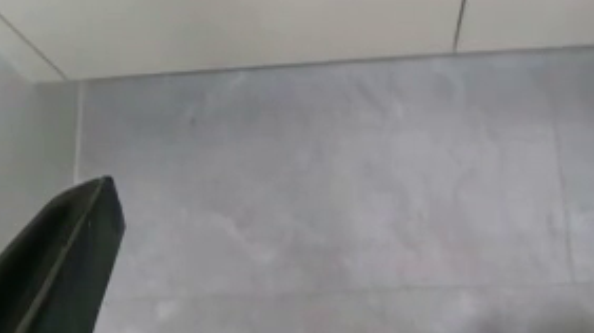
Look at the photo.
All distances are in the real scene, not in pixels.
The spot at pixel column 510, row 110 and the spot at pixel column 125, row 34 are 41.9 cm apart.
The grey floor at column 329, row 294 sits 72.5 cm from the camera.
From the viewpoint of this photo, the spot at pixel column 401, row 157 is 76.2 cm away.
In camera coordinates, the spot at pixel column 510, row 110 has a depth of 77.0 cm.
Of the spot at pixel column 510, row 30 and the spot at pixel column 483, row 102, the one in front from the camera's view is the spot at pixel column 510, row 30.
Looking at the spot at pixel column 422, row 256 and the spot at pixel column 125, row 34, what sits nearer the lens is the spot at pixel column 125, row 34.
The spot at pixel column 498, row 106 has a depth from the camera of 77.2 cm.
